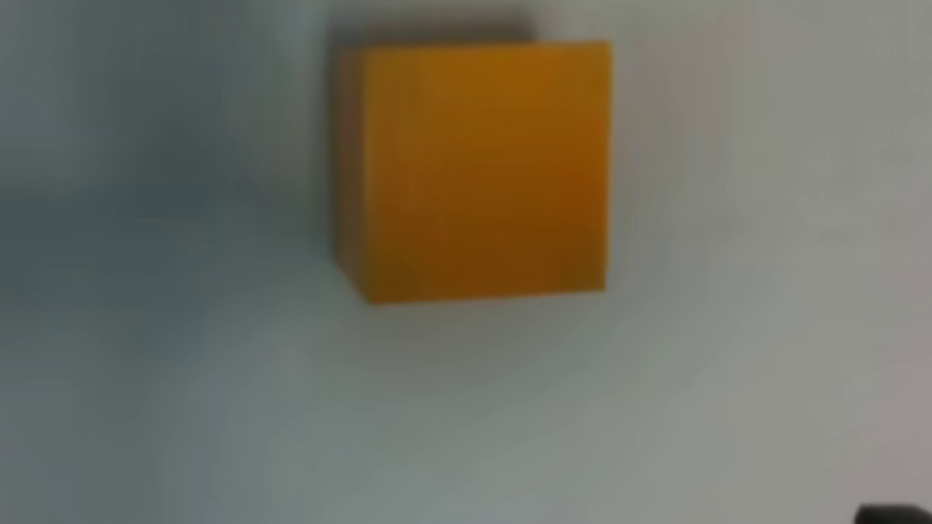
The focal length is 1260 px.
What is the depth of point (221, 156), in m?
0.27
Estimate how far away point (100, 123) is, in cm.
26.3
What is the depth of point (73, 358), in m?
0.27
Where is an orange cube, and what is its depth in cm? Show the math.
Pixel: (479, 171)
Edge pixels: (472, 42), (472, 298)
Apparent size = 298 - 42 = 256 px
True size ≈ 4.7 cm
Distance from the camera = focal length × true size / apparent size = 1260 × 4.7 / 256 = 23.1 cm
